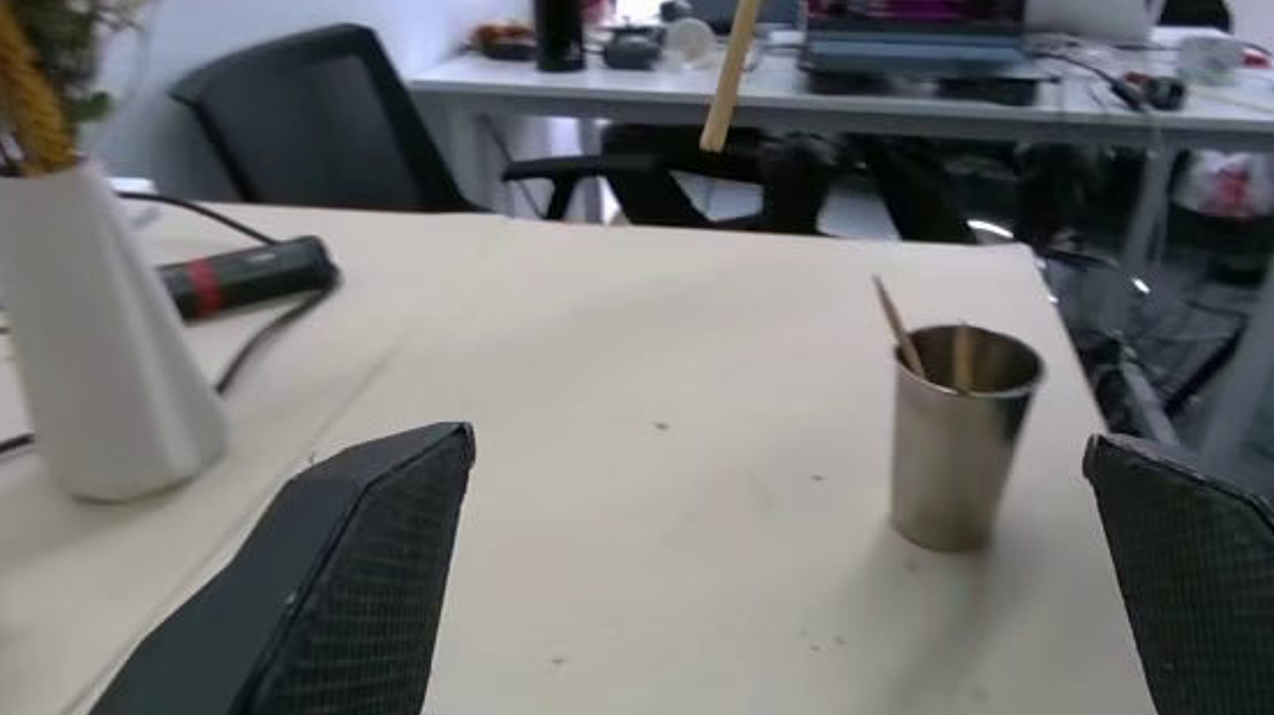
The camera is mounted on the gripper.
Let me know whether the cup exceeds 12 centimeters in width.
(A) Yes (B) No
Answer: B
I'm curious how long the cup is.
(A) 4.8 centimeters (B) 9.6 centimeters
Answer: B
The cup is how far from the camera?
(A) 7.9 centimeters (B) 21.7 centimeters (C) 13.1 centimeters (D) 36.2 centimeters
Answer: D
